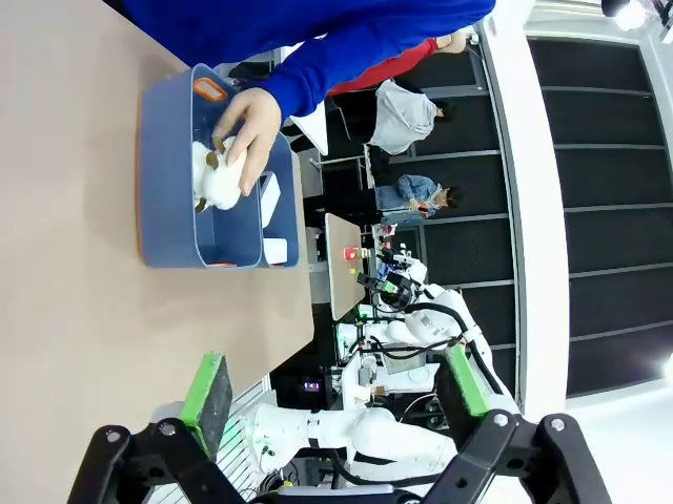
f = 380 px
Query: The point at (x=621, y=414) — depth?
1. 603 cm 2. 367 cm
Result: 2. 367 cm
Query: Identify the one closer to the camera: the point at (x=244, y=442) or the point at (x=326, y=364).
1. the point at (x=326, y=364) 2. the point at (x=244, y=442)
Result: 2. the point at (x=244, y=442)
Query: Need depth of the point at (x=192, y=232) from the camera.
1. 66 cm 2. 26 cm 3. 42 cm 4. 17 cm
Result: 3. 42 cm
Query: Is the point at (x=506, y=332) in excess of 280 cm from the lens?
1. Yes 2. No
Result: 1. Yes
